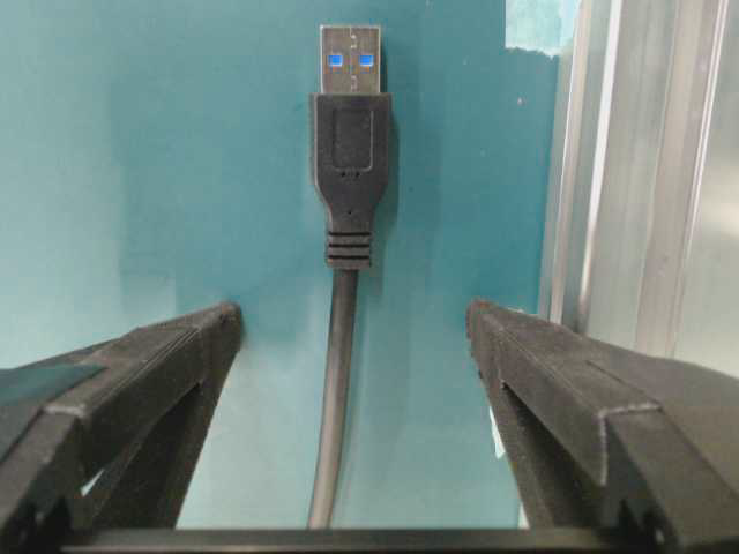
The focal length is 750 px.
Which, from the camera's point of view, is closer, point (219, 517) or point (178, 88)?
point (178, 88)

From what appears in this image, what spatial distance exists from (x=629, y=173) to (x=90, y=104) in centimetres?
10.6

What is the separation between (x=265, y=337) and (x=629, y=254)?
81 mm

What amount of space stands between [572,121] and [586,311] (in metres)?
0.04

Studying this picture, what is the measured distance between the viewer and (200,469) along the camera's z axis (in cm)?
18.3

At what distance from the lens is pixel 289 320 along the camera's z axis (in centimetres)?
17.0

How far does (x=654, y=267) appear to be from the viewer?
0.14 metres

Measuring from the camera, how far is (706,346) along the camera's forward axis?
0.484 ft

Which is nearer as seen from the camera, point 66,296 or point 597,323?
point 597,323

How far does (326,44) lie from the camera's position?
0.481 feet

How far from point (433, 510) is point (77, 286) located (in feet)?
0.33

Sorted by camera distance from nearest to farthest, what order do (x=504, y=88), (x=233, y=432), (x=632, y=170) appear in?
1. (x=632, y=170)
2. (x=504, y=88)
3. (x=233, y=432)

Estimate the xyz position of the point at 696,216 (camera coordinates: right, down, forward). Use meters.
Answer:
(0.061, -0.013, 0.138)

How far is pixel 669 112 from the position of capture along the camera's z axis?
5.15 inches

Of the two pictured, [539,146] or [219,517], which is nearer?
[539,146]

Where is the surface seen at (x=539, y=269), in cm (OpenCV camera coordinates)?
(3.9, -0.4, 16.7)

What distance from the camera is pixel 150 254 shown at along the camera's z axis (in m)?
0.16

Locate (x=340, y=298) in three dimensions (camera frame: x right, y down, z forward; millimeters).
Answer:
(-5, 2, 164)

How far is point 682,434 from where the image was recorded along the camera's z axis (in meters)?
0.08

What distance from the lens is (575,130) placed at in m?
0.14

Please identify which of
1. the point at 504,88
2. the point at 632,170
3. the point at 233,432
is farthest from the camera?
the point at 233,432

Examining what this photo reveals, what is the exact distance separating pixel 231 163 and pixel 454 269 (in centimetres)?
5.3
